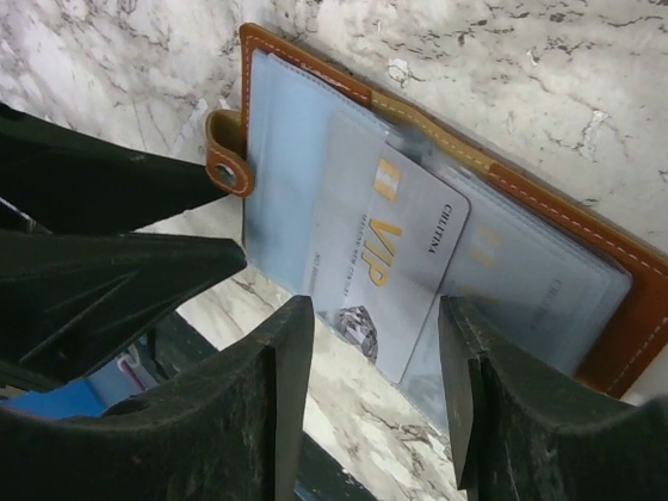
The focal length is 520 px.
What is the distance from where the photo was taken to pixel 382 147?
0.488 ft

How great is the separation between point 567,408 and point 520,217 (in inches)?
2.58

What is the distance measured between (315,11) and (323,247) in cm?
7.8

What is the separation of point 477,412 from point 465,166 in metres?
0.068

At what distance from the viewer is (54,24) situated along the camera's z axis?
334 mm

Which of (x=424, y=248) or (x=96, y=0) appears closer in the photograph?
(x=424, y=248)

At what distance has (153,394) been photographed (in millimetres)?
84

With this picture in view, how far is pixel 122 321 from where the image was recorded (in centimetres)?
20.4

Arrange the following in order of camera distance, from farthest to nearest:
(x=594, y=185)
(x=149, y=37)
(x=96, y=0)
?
(x=96, y=0)
(x=149, y=37)
(x=594, y=185)

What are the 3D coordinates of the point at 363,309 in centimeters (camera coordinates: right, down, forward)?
(1.1, 2.1, 18.5)

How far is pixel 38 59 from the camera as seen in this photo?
0.384 m

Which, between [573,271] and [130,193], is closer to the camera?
[573,271]

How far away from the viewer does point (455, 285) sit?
14.7 cm

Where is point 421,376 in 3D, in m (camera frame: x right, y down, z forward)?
(0.030, 0.043, 0.175)

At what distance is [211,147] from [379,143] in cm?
7.6

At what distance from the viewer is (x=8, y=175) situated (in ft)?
0.654

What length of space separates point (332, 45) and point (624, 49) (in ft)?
0.297

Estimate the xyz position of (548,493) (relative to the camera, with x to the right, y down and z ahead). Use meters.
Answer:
(0.023, 0.027, 0.054)

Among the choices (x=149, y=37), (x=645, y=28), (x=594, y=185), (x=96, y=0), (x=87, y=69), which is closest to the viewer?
(x=645, y=28)

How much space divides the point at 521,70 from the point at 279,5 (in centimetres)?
9.2

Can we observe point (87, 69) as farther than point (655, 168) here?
Yes

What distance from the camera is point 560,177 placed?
120 mm

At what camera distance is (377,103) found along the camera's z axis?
150 millimetres
